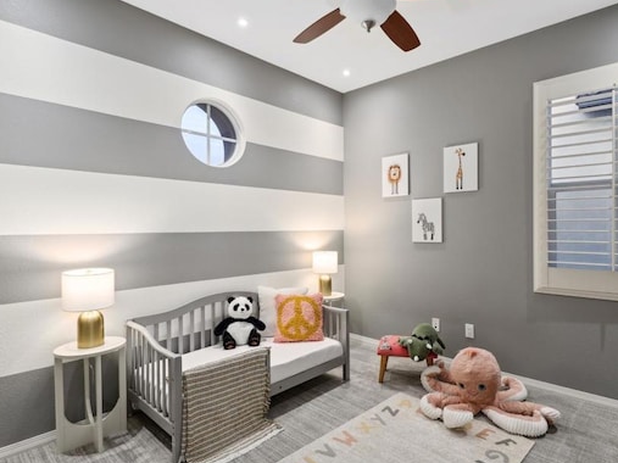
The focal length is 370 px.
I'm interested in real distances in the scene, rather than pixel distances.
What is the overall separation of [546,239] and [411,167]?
1417mm

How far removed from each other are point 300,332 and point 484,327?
161cm

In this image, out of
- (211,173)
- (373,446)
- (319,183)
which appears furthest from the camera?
(319,183)

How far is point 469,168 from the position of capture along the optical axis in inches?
126

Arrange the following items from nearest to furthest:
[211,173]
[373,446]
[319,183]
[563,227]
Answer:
1. [373,446]
2. [563,227]
3. [211,173]
4. [319,183]

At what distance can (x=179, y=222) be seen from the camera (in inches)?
117

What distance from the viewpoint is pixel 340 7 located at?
6.22ft

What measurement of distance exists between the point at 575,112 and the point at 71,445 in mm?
3932

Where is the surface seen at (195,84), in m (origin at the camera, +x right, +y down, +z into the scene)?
(-0.90, -1.18, 3.07)

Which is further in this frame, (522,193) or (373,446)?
(522,193)

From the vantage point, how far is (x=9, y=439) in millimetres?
2290

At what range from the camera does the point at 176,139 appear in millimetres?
2955

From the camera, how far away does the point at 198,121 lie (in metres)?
3.18

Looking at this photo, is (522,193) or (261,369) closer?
(261,369)

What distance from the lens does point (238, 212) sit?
10.9ft

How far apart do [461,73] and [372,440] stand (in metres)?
3.06

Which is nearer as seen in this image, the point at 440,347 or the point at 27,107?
the point at 27,107

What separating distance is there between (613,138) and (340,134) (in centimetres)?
261

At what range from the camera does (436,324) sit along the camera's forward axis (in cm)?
346

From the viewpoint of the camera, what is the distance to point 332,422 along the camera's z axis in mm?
2476

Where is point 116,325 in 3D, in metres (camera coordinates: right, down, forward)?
(-1.30, 0.64, 2.66)

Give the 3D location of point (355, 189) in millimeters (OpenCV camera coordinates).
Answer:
(541, -481, 4198)

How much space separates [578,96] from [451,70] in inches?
44.3
